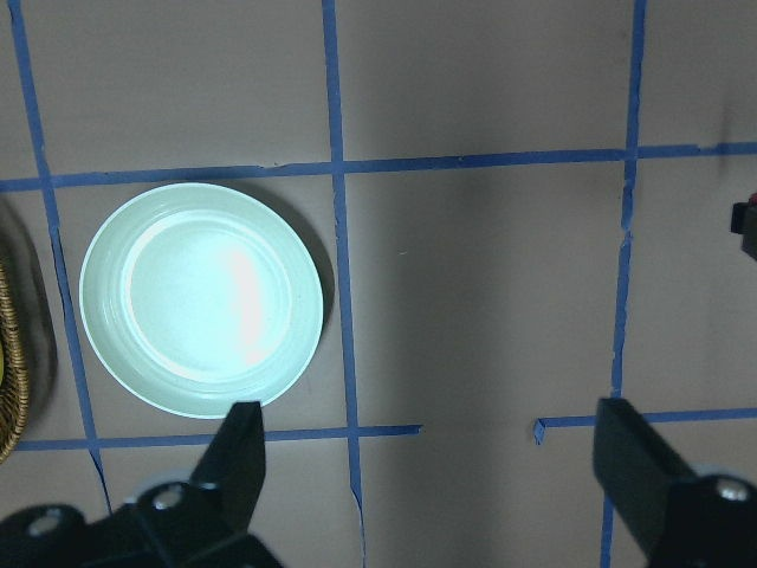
The plate at (201,295) — how far ahead of the fingertips along the approach axis?
approximately 307 mm
Checking alignment with the plate at (201,295): does the arm go left or right?
left
